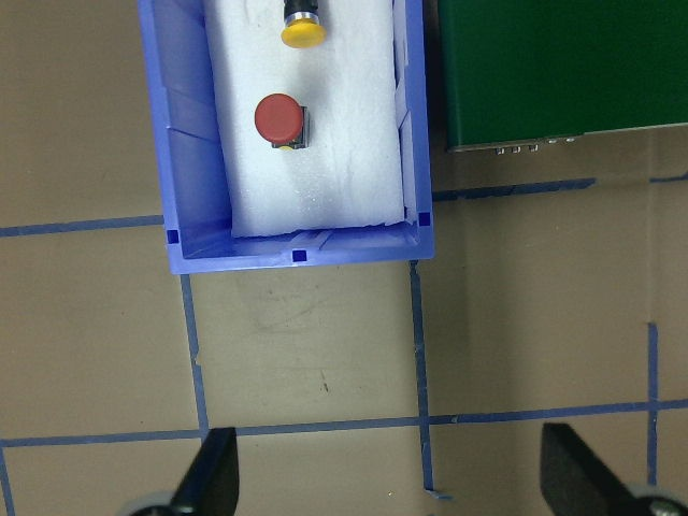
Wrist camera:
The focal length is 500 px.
Q1. Estimate the camera's range to the red button. (in centimeters) Digits only.
A1. 39.8

Q2. 2 cm wide hole, the red button pass or not
Write 1 for yes and 0 for no.
A2. 0

